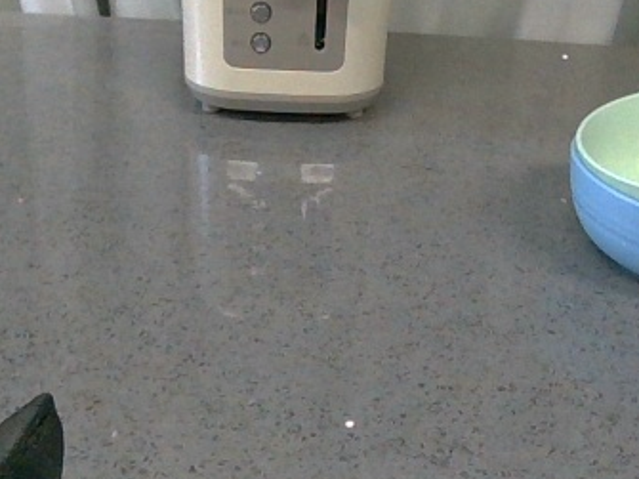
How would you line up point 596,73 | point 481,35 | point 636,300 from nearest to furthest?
point 636,300 < point 596,73 < point 481,35

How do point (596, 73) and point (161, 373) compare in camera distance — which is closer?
point (161, 373)

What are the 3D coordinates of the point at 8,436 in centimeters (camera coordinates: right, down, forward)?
(-3.6, 2.3, 8.6)

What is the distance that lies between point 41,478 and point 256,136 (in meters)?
0.48

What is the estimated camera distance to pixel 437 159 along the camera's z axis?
0.54 m

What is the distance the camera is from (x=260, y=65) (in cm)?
54.9

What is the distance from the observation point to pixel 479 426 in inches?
12.42

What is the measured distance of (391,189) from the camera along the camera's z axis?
49.3 cm

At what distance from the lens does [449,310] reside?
384mm

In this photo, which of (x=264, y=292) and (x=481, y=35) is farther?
(x=481, y=35)

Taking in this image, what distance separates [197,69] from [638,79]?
411 millimetres

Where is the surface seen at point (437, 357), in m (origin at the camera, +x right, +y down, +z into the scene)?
(0.055, 0.055, 0.353)

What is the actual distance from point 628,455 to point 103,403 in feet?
0.71

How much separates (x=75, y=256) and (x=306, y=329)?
136 millimetres

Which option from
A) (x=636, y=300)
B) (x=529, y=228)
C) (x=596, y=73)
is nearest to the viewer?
(x=636, y=300)

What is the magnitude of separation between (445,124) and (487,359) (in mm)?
275

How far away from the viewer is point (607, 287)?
408 mm

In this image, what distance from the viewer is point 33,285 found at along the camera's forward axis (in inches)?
15.08

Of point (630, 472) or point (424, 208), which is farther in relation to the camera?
point (424, 208)

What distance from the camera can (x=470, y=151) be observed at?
0.55m

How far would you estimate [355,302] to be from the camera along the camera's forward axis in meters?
0.39

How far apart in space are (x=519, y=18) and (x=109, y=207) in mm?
512

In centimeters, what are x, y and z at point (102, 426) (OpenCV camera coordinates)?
(-8.8, 7.6, 30.3)
